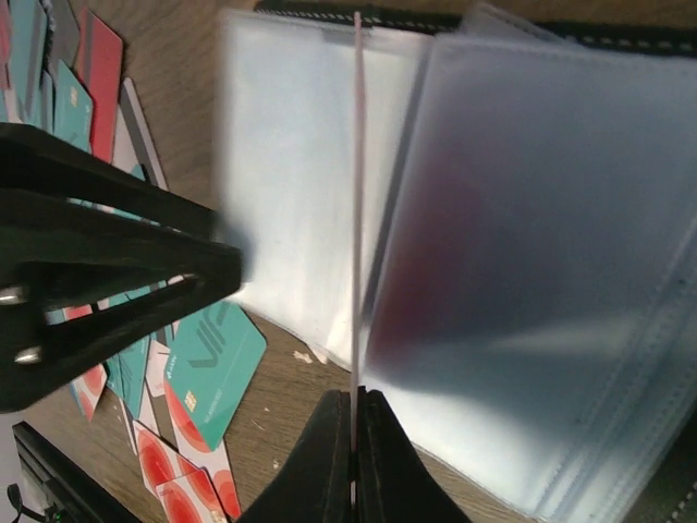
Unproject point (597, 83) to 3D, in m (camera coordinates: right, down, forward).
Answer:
(0.048, -0.034, 0.080)

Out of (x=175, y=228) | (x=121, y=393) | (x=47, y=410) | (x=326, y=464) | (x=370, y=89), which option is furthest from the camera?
(x=47, y=410)

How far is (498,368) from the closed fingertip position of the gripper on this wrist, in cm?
3.4

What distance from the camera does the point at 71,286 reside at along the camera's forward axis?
146 millimetres

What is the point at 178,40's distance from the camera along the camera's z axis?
17.7cm

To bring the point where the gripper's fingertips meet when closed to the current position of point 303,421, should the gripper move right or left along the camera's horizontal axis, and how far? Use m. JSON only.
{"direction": "left", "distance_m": 0.018}

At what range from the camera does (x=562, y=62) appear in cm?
8.2

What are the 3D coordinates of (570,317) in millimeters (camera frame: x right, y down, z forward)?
(45, 11, 85)

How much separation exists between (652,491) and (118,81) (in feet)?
0.860

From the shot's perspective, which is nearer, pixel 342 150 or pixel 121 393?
pixel 342 150

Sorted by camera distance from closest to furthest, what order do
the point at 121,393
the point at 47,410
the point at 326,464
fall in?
the point at 326,464, the point at 121,393, the point at 47,410

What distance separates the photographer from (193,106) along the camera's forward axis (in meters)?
0.178

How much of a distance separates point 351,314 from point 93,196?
93mm

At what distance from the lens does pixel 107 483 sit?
36.1 cm

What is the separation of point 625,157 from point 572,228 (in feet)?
0.052

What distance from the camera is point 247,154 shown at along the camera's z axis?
156mm

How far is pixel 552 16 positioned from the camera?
87 mm

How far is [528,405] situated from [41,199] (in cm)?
13.1

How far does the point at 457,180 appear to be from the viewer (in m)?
0.094

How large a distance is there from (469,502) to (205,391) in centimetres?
13.7

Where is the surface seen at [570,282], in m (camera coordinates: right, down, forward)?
(0.045, 0.004, 0.084)

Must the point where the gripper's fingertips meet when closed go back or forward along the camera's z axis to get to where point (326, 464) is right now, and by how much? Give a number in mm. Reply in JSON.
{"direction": "back", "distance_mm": 33}

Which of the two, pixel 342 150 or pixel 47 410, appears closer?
pixel 342 150

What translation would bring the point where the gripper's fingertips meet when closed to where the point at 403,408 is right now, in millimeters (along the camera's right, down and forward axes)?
(14, 5, 19)

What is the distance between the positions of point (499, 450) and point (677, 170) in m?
0.069

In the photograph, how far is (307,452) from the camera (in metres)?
0.065

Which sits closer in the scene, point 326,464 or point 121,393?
point 326,464
